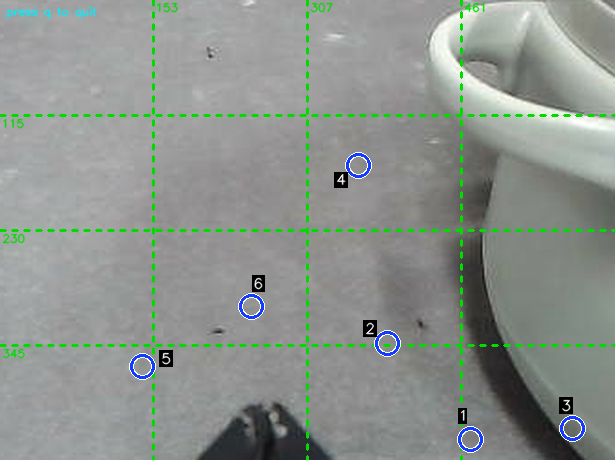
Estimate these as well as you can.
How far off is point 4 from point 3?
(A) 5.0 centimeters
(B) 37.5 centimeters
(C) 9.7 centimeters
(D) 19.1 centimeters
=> D
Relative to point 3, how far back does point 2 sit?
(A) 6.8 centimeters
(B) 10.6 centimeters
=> A
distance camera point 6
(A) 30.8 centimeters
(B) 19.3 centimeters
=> A
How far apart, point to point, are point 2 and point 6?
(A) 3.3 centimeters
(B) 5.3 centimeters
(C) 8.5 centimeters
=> B
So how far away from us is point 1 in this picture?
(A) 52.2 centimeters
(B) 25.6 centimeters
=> B
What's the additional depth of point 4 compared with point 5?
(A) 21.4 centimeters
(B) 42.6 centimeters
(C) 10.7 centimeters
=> C
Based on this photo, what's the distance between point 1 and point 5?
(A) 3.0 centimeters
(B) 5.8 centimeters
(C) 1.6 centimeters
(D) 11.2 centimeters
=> D
